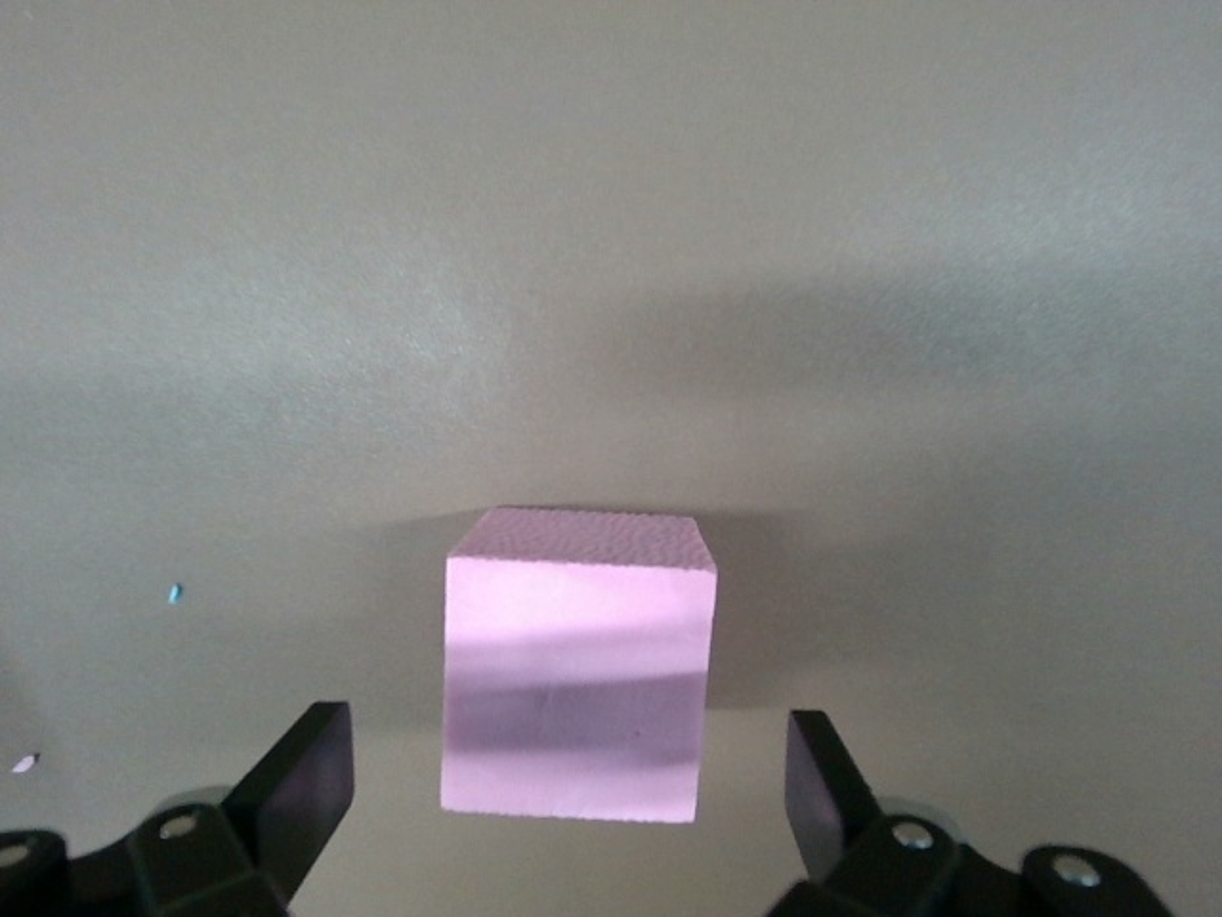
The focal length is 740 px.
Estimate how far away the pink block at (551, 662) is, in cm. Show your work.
Actual span ≈ 5.9 cm
Opposite edges: (446, 657), (707, 671)
Apparent span = sqrt((707 - 446)^2 + (671 - 657)^2) = 261 px
Distance = focal length * actual span / apparent span = 740 * 5.9 / 261 = 16.7 cm
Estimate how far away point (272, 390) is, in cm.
21.8
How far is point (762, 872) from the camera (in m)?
0.241
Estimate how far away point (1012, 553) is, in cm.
22.4
